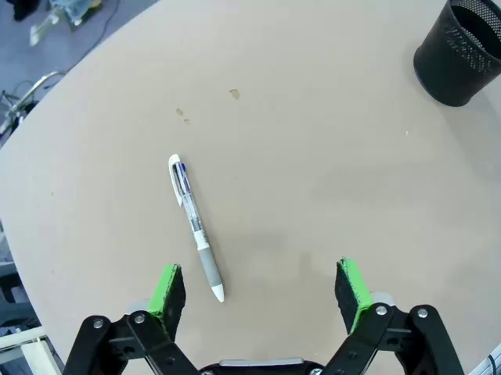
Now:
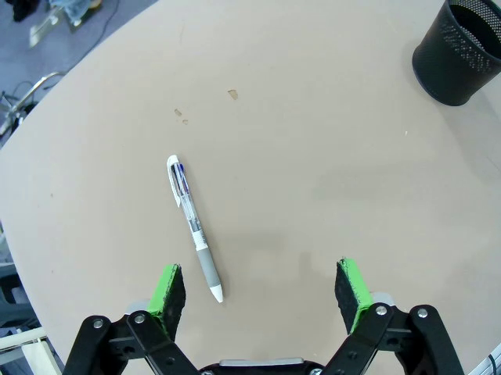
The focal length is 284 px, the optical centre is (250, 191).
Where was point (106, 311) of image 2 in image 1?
[106, 311]
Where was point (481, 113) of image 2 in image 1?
[481, 114]
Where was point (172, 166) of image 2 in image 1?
[174, 165]
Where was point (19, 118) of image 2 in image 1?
[19, 117]
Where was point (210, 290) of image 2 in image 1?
[211, 289]
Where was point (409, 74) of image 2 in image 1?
[411, 75]
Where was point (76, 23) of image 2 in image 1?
[76, 23]
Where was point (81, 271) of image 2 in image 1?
[82, 270]
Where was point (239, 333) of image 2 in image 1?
[240, 332]
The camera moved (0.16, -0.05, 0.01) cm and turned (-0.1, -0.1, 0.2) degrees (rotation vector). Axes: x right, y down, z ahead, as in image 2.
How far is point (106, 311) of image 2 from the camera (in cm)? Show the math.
Same point in image 1: (106, 311)
Lens distortion: too large to triangulate
Depth ≈ 25.7 cm
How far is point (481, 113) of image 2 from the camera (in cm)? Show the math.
Same point in image 1: (481, 114)
Lens distortion: too large to triangulate
Depth ≈ 22.5 cm
